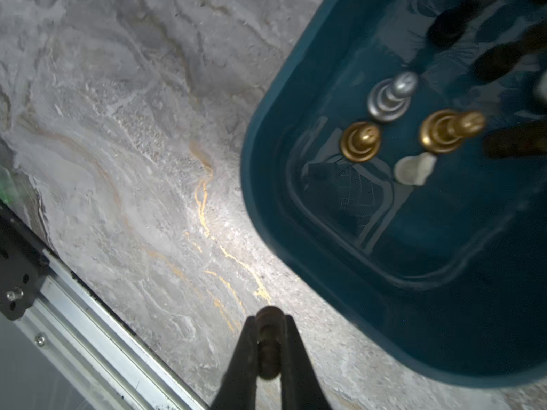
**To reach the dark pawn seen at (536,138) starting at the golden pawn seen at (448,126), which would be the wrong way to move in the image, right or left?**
Left

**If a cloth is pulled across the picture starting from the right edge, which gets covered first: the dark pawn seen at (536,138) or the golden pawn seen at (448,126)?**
The dark pawn

